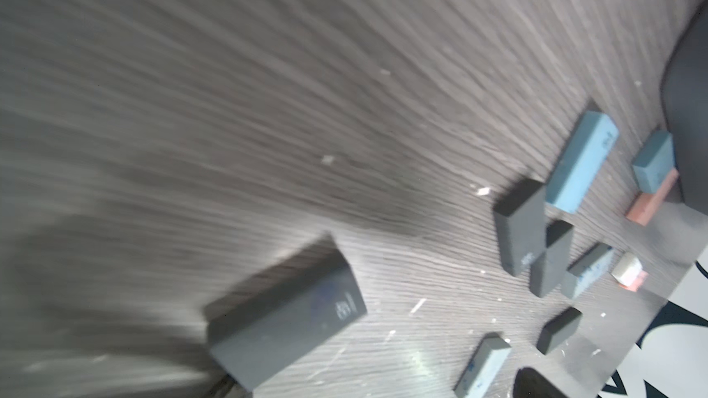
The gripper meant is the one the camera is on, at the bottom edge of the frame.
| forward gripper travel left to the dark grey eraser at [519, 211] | 5 cm |
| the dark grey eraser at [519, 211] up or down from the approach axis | Up |
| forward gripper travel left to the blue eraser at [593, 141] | 7 cm |
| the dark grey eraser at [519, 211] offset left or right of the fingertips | Right by 6 cm |
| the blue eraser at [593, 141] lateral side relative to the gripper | Right |
